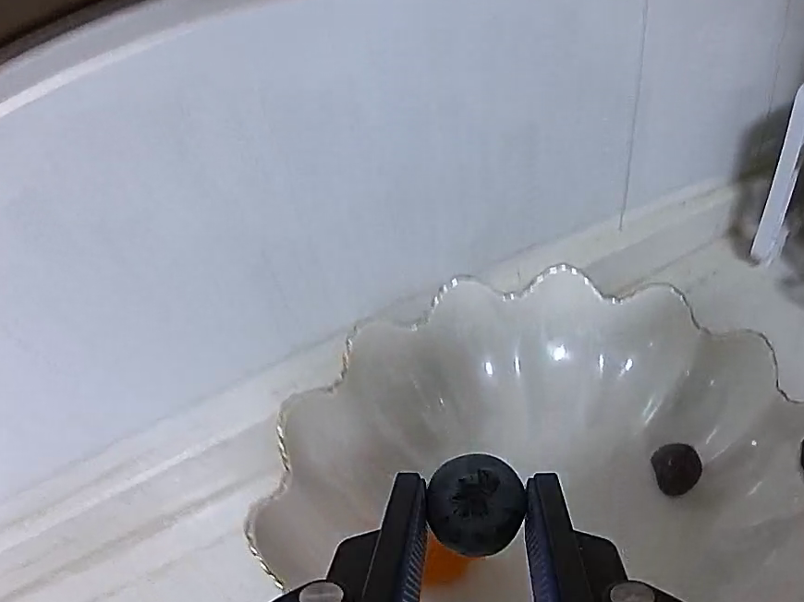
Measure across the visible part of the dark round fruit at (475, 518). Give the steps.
Actual size ≈ 2.2 cm
Opposite edges: (475, 453), (475, 556)
Apparent size = 556 - 453 = 103 px
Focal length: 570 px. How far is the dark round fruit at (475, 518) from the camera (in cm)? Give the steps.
Depth = focal length · actual size / apparent size = 570 · 2.2 / 103 = 12.2 cm
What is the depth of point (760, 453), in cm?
28.0
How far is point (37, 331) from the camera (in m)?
0.203
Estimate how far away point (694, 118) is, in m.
0.380
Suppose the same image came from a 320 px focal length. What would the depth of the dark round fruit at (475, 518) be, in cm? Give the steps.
Depth = focal length · actual size / apparent size = 320 · 2.2 / 103 = 6.8 cm
